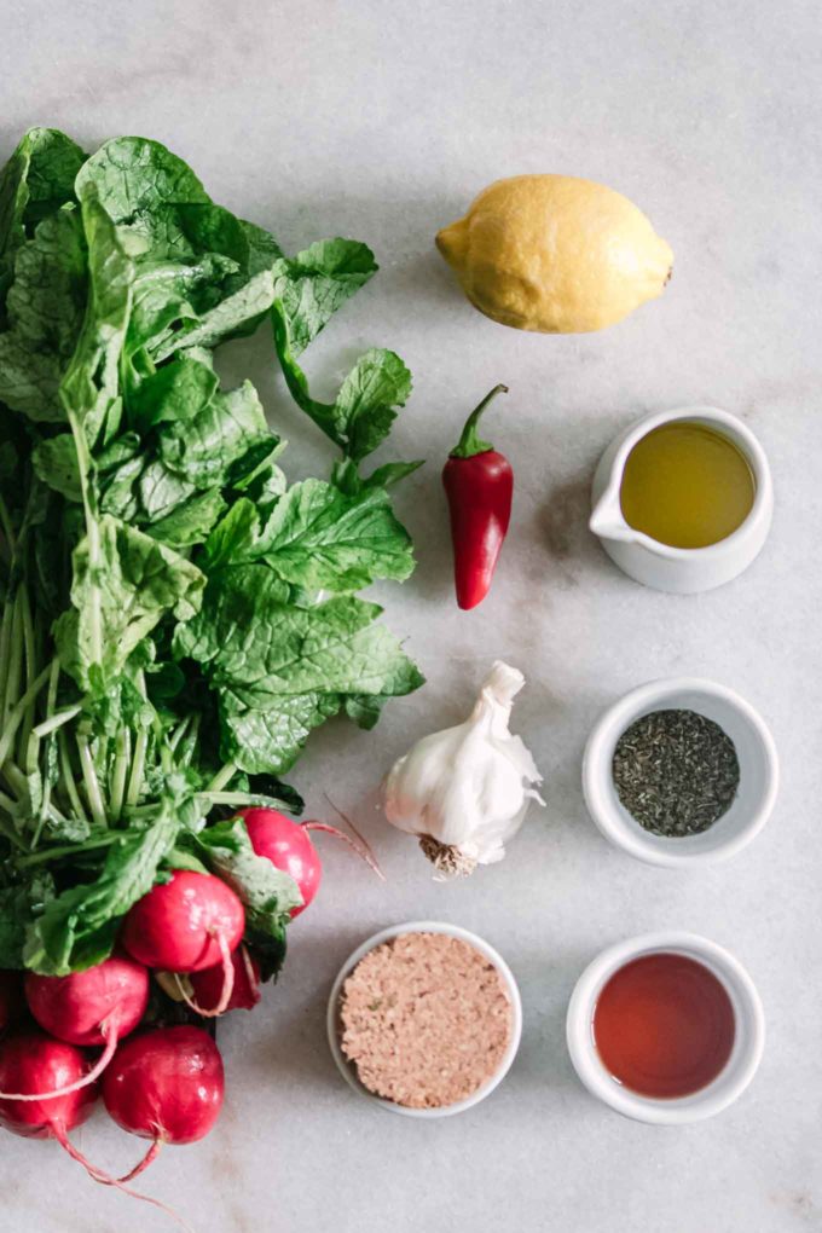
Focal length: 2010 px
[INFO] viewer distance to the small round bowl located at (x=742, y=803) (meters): 0.768
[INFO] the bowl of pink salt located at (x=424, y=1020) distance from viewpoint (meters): 0.772
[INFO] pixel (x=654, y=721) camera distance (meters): 0.778
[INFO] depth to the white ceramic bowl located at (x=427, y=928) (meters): 0.781
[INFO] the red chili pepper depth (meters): 0.779
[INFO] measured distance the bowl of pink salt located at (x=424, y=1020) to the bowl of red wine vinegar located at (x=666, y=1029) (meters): 0.094
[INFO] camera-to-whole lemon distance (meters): 0.736
